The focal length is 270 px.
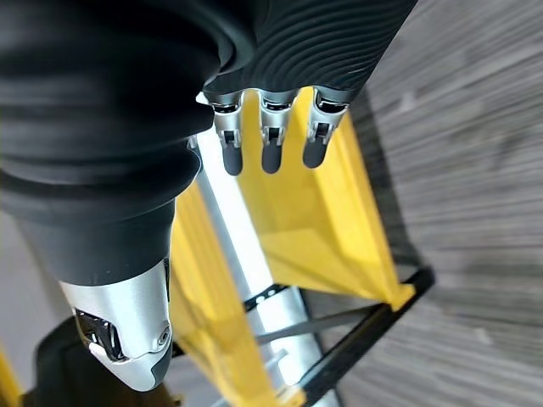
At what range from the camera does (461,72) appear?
49.3cm

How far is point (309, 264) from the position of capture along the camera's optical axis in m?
0.728

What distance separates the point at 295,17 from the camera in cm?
6.8

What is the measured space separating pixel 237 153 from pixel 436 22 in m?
0.566

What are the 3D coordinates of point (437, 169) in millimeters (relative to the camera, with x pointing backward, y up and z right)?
(-581, 103, 385)

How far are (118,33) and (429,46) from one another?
2.177 feet

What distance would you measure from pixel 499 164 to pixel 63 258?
663 millimetres

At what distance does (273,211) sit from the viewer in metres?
0.775

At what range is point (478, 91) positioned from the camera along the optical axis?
19.09 inches

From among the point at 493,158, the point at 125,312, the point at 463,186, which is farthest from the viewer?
the point at 463,186

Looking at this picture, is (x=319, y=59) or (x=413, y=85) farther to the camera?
(x=413, y=85)

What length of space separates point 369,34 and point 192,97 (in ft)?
0.189

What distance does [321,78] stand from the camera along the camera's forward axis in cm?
9.8

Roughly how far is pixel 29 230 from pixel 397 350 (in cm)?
100.6

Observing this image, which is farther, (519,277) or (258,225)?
(258,225)

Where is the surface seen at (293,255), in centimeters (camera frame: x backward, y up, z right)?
(-77.3, -11.3, 9.8)

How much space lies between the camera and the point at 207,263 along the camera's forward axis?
0.333 meters

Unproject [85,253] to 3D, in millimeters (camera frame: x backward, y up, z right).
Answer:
(-65, -9, -42)

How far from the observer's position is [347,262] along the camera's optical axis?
612 millimetres

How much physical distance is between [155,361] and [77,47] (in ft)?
0.306

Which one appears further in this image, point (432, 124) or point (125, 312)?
point (432, 124)

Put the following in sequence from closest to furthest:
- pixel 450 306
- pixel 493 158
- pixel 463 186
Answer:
pixel 493 158 → pixel 463 186 → pixel 450 306

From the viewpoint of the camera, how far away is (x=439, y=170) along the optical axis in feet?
1.900
